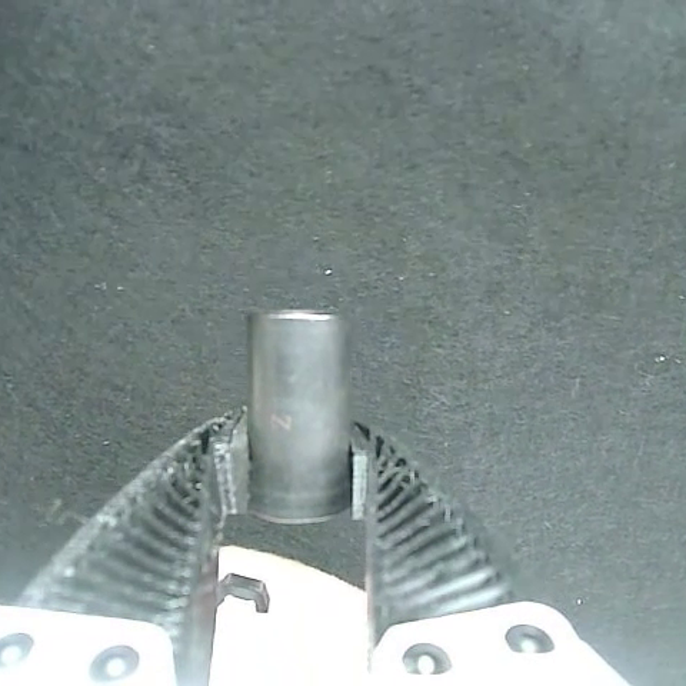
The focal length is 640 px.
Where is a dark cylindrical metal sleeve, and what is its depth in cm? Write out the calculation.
Pixel: (297, 349)
Endpoints: (300, 310), (300, 522)
Size in pixels = 522 - 310 = 212 px
Actual size ≈ 3.9 cm
Distance from the camera = focal length * actual size / size in pixels = 640 * 3.9 / 212 = 11.8 cm
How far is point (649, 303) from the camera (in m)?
0.199
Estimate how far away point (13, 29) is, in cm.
18.0
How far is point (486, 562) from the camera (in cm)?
9.2
